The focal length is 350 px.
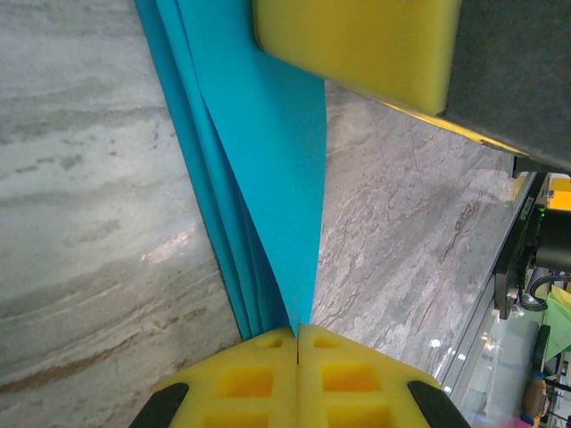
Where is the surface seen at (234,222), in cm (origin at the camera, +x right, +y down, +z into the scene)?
(-1.2, 0.2, 7.7)

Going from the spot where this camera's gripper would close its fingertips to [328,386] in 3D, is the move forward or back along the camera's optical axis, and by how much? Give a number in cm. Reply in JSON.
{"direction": "back", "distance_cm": 2.1}

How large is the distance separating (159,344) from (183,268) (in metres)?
0.016

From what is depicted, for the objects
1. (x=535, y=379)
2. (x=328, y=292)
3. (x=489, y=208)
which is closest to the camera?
(x=328, y=292)

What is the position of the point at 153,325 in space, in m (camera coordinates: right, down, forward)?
(-0.027, 0.022, 0.069)

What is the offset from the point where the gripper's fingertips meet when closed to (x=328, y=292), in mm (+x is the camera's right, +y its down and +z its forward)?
(11, -10, 21)

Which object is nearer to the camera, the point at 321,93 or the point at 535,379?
the point at 321,93

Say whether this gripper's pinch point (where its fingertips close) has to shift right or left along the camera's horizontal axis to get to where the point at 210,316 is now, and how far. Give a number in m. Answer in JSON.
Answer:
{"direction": "left", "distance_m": 0.019}

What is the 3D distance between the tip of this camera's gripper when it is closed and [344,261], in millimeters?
36

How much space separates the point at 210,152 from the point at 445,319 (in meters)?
0.199

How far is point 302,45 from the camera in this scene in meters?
0.064

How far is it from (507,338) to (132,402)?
0.447 m

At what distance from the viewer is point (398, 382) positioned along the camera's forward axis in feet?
0.206

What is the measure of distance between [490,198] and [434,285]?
10.5 cm

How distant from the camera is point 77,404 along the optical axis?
6.0 centimetres

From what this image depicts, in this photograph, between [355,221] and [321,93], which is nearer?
[321,93]

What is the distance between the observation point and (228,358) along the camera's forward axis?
73 mm

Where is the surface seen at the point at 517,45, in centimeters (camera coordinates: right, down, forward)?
(3.3, -2.5, 5.1)

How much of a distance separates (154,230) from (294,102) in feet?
0.145

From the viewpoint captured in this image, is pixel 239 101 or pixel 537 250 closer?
pixel 239 101

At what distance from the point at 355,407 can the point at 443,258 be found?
156 millimetres

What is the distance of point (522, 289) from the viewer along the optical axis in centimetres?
32.7

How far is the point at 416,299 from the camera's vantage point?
17.3cm

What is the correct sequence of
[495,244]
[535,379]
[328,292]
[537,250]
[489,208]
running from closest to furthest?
[328,292], [489,208], [495,244], [537,250], [535,379]

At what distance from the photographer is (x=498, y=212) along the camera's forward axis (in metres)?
0.281

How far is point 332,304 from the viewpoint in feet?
0.381

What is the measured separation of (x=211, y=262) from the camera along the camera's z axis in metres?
0.077
